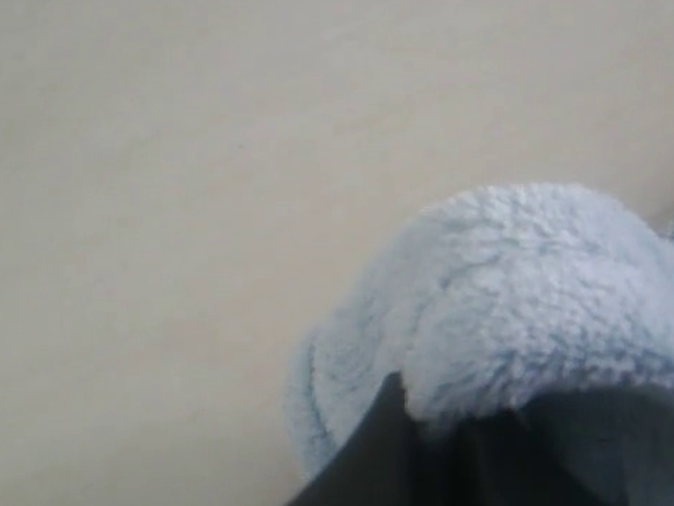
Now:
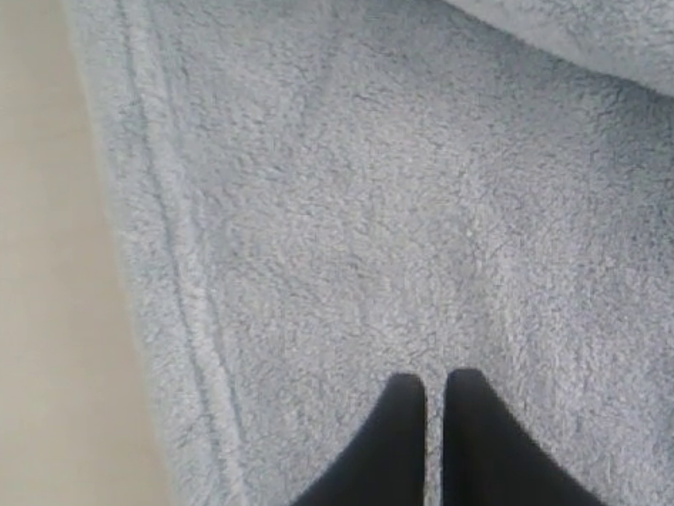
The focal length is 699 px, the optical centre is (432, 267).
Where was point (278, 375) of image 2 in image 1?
out of view
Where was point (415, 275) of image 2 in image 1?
hidden
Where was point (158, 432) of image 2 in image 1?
out of view
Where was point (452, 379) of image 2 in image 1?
on the gripper
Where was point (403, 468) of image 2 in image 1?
on the gripper
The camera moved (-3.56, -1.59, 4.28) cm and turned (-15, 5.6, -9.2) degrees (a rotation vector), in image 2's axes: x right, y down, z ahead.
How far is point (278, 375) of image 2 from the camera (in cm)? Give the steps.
Match in image 1: out of view, so can't triangulate
Depth ≈ 19.2 cm
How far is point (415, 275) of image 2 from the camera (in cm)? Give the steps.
Match in image 1: hidden, so can't triangulate
Depth ≈ 18.7 cm
